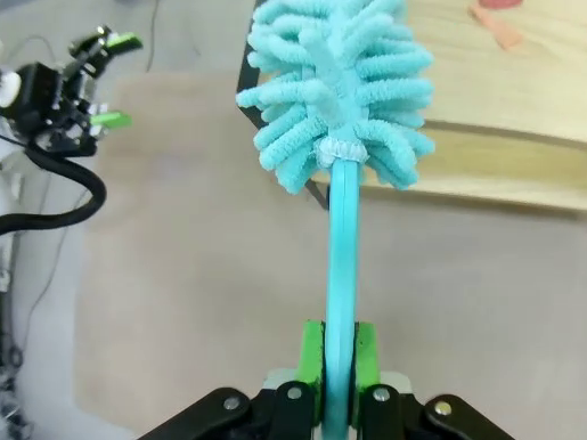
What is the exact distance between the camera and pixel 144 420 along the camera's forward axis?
1.898 feet

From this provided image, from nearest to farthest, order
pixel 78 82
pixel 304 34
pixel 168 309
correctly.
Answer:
pixel 304 34 → pixel 78 82 → pixel 168 309

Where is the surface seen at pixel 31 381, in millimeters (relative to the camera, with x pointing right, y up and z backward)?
(-1332, -802, -1664)

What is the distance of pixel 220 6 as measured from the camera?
144.6 centimetres

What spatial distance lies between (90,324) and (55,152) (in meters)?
0.339

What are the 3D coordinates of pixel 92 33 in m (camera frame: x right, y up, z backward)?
(-0.231, 0.212, -0.398)

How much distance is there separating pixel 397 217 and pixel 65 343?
5.706 feet

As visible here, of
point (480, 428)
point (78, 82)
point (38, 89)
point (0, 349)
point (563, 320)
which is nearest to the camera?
point (480, 428)

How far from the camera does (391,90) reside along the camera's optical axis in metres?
0.126

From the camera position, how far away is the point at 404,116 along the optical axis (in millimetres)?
135

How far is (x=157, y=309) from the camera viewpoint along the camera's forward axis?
593mm

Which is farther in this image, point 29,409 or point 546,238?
point 29,409

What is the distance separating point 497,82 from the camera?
0.201 meters

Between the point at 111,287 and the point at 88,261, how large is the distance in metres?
0.065

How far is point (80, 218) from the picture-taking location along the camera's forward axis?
491 mm

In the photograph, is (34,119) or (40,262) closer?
(34,119)

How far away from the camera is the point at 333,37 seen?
0.415ft

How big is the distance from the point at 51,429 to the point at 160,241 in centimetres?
175.4

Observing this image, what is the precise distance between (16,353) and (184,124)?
185.3 centimetres

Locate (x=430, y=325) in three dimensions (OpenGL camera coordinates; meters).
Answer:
(0.181, -0.140, -0.513)

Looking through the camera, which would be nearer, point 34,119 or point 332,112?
point 332,112

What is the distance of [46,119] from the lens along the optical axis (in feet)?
1.246

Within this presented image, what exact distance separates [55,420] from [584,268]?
2.164 m
